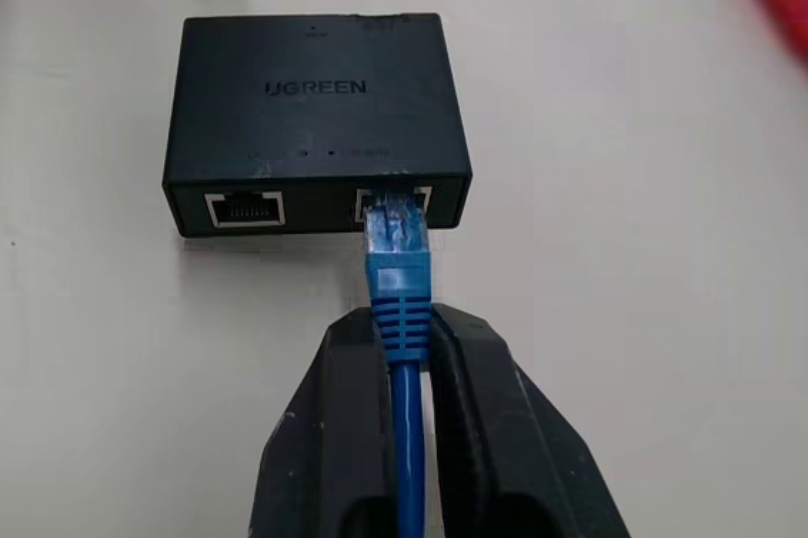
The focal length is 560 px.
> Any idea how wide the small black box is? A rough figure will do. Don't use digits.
Two inches
